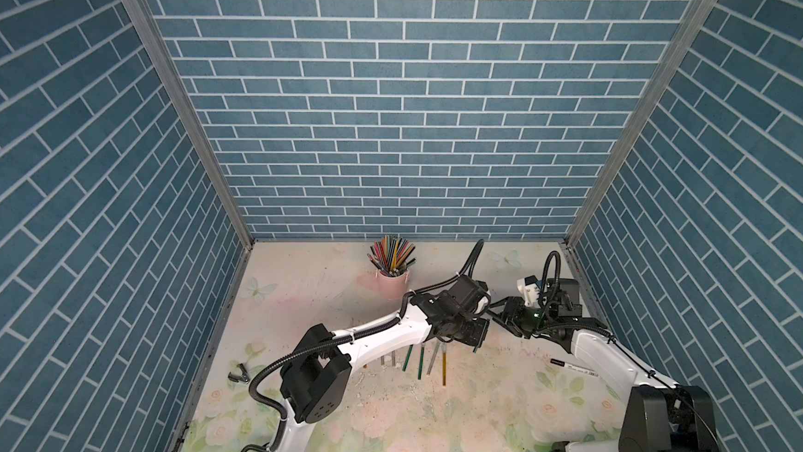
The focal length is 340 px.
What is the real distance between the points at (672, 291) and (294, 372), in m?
0.878
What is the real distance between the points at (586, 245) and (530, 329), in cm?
60.1
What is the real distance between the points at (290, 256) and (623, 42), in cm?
109.9
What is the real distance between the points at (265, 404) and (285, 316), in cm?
56.3
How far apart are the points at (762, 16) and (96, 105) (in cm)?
124.7
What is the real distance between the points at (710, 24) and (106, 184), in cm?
129.2
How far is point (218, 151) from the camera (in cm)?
99.7
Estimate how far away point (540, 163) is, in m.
1.029
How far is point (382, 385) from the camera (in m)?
0.899
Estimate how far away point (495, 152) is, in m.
1.007
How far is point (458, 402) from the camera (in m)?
0.872
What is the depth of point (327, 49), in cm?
79.9
